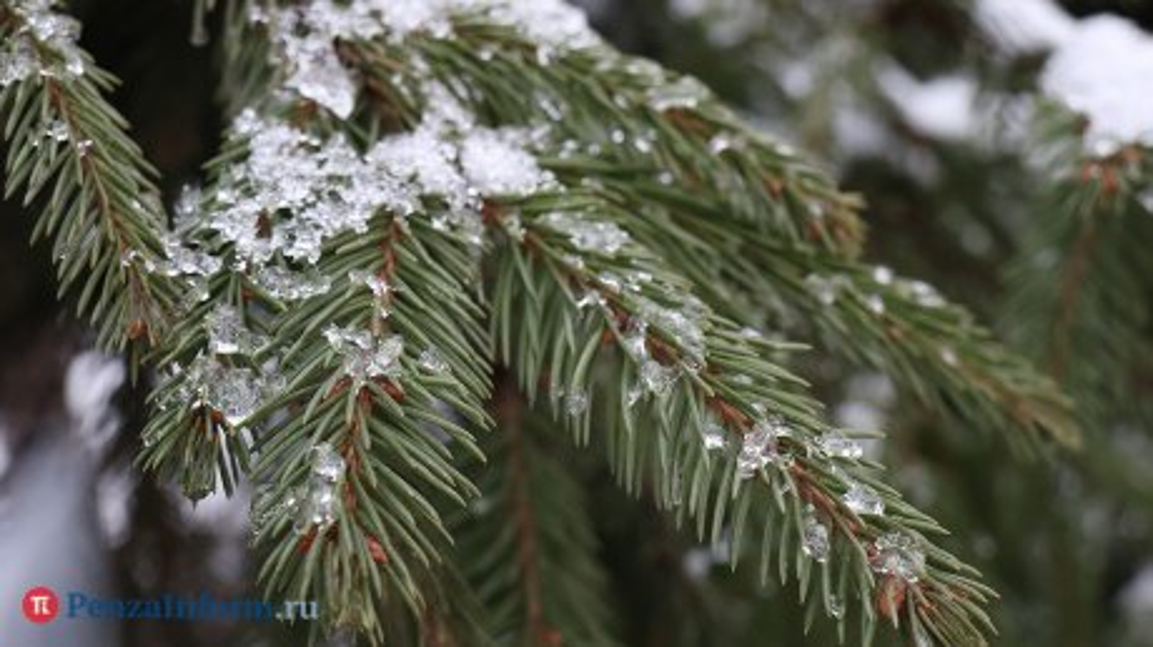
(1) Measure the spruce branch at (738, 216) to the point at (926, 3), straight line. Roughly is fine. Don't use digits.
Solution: Twenty centimetres
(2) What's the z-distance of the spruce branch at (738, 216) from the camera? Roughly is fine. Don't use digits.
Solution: Thirty-seven centimetres
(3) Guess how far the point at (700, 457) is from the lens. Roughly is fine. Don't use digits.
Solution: Thirty-two centimetres
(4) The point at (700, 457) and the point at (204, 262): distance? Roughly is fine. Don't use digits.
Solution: Ten centimetres
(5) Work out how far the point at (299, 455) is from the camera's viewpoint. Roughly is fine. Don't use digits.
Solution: Thirty centimetres
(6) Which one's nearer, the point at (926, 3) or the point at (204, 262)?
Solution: The point at (204, 262)
